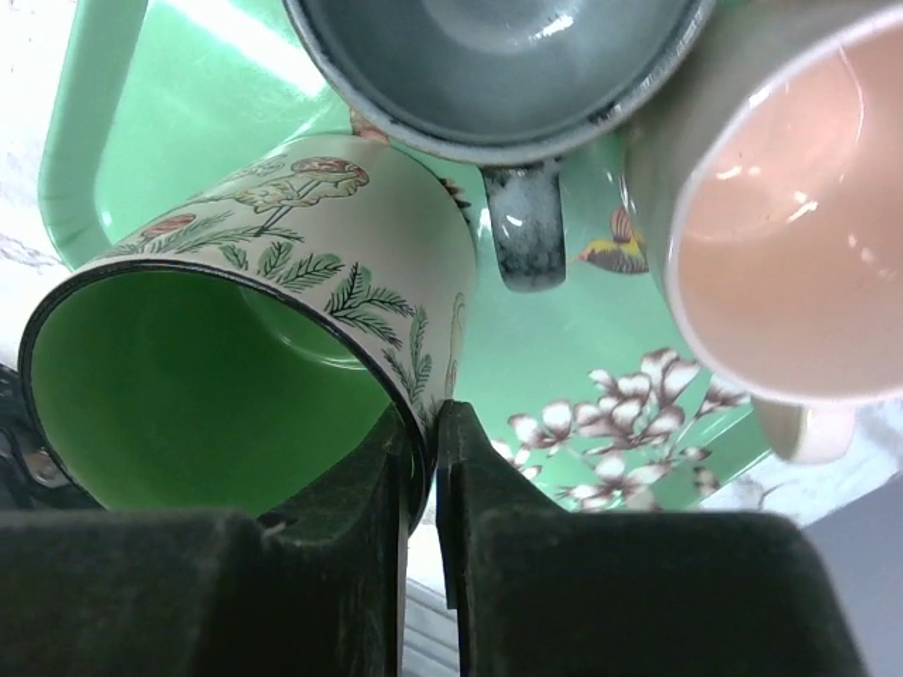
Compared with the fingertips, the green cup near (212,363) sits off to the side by 0.072 meters to the left.
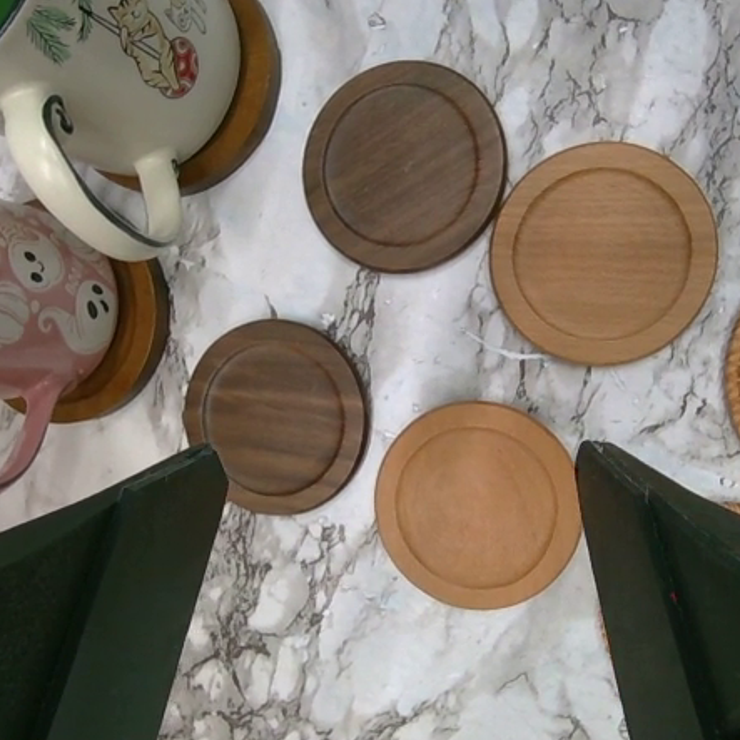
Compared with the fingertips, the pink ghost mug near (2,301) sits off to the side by 0.149 meters to the left.
